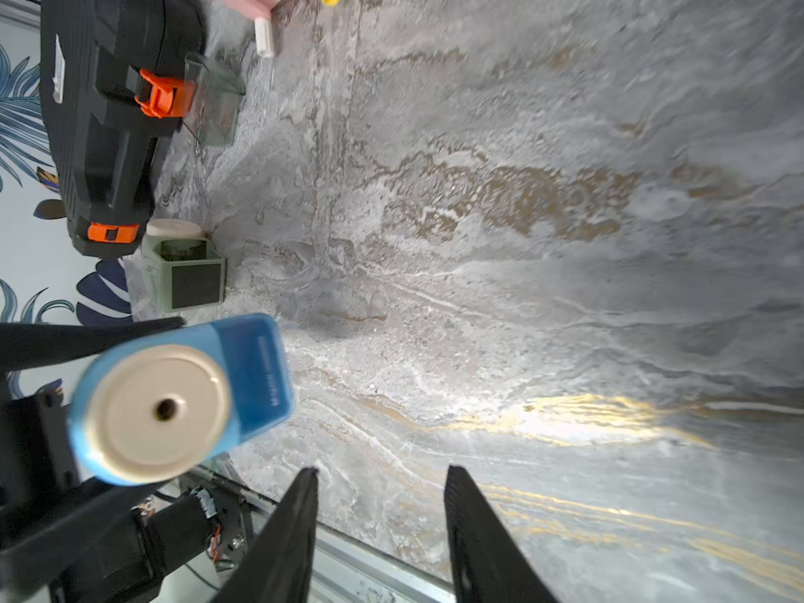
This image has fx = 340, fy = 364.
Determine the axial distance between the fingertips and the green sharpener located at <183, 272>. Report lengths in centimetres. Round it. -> Roughly 22 centimetres
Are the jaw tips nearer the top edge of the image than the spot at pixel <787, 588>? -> Yes
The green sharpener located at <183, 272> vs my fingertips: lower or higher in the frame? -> Higher
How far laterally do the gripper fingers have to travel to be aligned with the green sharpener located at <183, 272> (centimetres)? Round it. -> Left 19 centimetres
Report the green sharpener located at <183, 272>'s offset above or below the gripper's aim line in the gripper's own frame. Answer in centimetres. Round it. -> Down 3 centimetres
